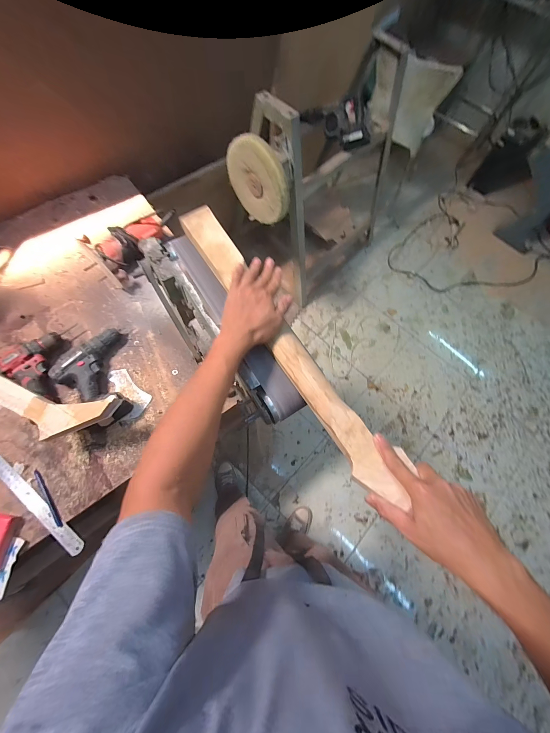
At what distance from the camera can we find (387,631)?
0.320 m

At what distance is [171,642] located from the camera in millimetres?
190

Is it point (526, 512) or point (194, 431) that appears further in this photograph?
point (526, 512)

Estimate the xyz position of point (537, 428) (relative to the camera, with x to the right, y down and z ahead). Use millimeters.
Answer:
(1359, 319, 1466)

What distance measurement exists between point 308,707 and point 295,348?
37.2 cm

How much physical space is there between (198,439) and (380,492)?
0.246m

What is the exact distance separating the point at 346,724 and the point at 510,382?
1.878 metres

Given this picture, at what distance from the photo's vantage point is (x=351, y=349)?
61.74 inches

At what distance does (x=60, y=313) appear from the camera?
76.7 cm

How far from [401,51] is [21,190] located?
1454mm

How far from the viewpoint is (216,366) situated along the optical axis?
383 millimetres

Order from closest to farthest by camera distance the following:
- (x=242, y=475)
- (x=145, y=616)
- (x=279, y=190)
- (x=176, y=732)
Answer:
(x=176, y=732) < (x=145, y=616) < (x=279, y=190) < (x=242, y=475)

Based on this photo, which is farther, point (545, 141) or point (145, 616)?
point (545, 141)

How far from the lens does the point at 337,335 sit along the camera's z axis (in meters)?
1.600

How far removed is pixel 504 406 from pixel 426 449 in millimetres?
520

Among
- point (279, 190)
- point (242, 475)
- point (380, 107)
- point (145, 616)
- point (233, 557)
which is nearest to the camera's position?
point (145, 616)

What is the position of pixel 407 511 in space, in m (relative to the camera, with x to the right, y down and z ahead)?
(0.167, 0.183, 0.358)

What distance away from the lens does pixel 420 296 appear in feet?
5.477

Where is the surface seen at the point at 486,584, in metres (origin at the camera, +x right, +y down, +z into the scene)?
(0.209, 0.216, 0.281)

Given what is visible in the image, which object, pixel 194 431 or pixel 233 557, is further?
pixel 233 557

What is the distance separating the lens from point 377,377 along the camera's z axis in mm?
1529

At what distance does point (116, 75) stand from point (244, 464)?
4.780 feet

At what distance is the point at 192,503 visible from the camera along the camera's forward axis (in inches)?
12.13
